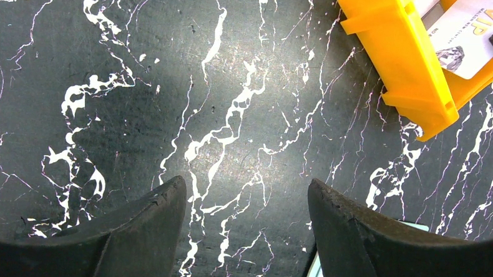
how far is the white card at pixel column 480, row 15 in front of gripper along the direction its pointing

14 centimeters

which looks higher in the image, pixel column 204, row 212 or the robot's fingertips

the robot's fingertips

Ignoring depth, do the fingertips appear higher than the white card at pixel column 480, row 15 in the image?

no

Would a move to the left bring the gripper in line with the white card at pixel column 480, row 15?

no

